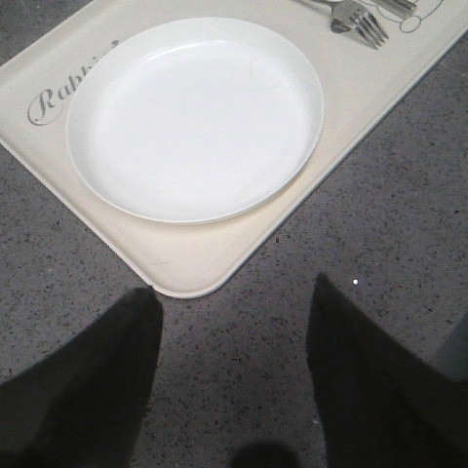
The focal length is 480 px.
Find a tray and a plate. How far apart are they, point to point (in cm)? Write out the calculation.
Tray: pixel (20, 102), depth ≈ 38.6 cm
Plate: pixel (196, 119), depth ≈ 35.9 cm
Gap across the image ≈ 14.4 cm
Depth gap = 38.6 − 35.9 = 2.7 cm
Straight-line distance = √(gap across the image² + depth gap²) = √(14.4² + 2.7²) = 14.7 cm
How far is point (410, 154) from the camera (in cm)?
32.9
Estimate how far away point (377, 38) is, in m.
0.382
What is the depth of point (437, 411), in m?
0.069
